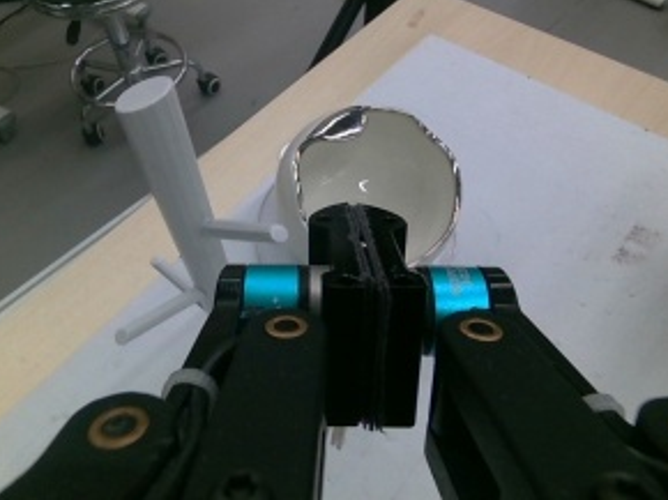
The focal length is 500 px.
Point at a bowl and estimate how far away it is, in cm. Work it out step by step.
Position in the image: (367, 160)
Opposite edges: (277, 183), (459, 186)
Span in pixels = sqrt((459 - 277)^2 + (186 - 183)^2) = 182 px
True span ≈ 13.2 cm
Depth = focal length * true span / span in pixels = 500 * 13.2 / 182 = 36.3 cm
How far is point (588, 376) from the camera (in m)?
0.36
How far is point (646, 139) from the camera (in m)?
0.49
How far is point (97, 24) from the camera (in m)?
1.72
